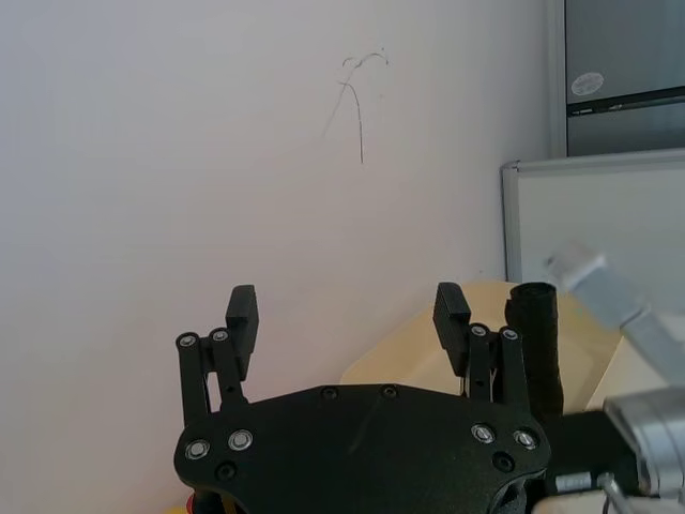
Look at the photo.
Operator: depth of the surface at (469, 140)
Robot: 81.1cm.
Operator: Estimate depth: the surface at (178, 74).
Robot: 37.8cm.
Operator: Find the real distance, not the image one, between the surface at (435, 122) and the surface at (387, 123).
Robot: 13.5cm.
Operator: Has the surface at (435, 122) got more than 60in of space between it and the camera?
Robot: No.
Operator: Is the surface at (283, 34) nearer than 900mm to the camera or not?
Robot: Yes.
